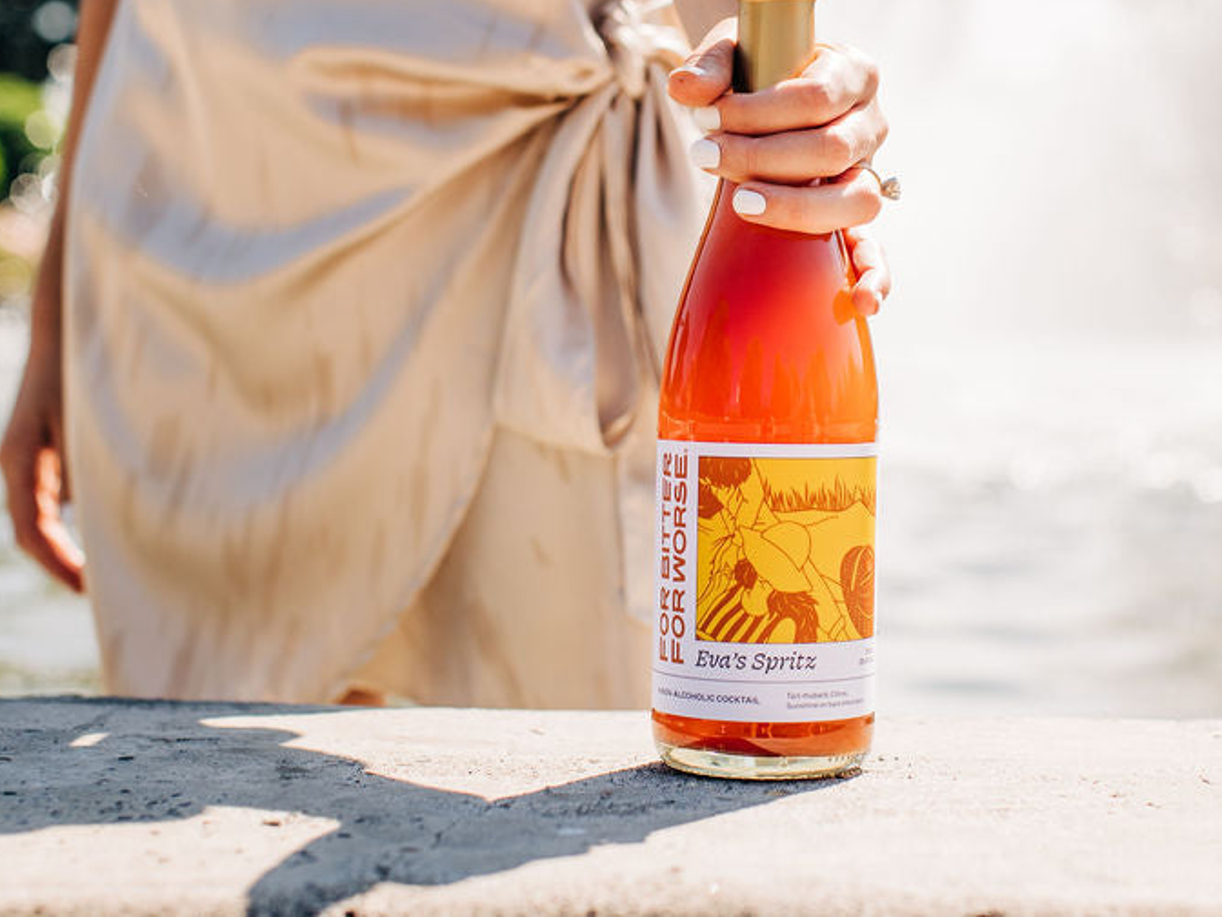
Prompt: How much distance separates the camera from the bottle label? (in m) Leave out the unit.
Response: 1.03

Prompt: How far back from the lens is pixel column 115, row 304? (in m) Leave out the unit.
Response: 1.45

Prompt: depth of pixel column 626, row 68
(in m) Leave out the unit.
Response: 1.36

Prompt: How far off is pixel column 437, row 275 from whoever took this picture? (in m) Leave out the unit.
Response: 1.38

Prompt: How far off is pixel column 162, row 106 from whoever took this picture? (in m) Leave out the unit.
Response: 1.43

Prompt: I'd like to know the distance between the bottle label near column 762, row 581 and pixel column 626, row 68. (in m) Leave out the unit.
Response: 0.41

